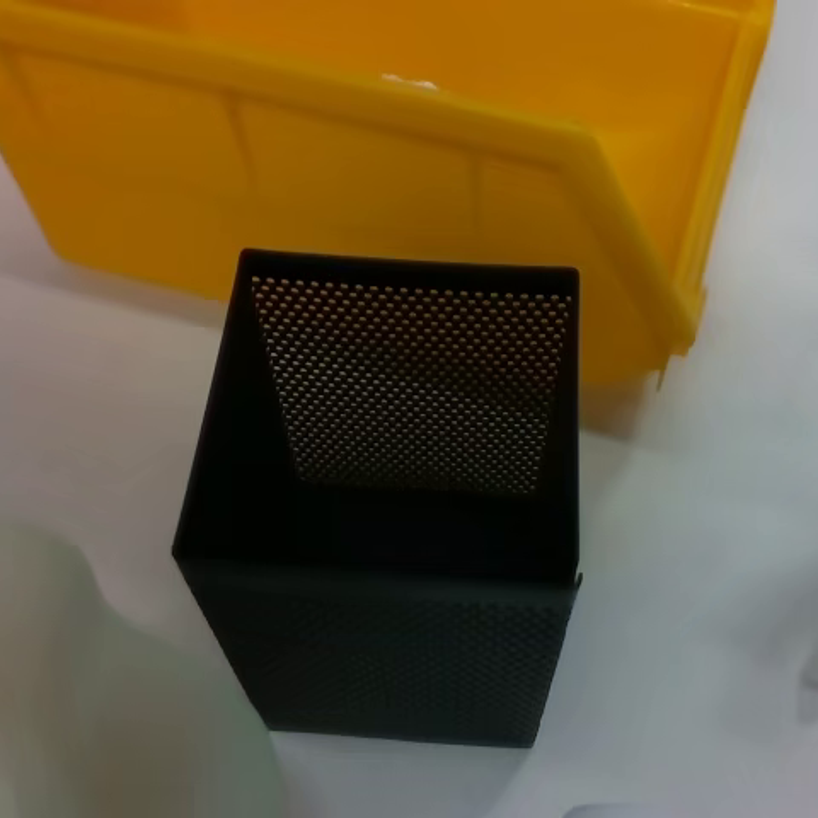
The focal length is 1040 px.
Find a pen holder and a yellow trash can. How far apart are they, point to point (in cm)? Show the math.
Pen holder: at (375, 546), depth ≈ 30.0 cm
Yellow trash can: at (174, 135), depth ≈ 27.9 cm
Difference in the image plane ≈ 12.4 cm
Depth difference = 30.0 − 27.9 = 2.1 cm
Straight-line distance = √(difference in the image plane² + depth difference²) = √(12.4² + 2.1²) = 12.6 cm
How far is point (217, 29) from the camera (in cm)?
40.9
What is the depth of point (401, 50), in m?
0.390
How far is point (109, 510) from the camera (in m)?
0.317
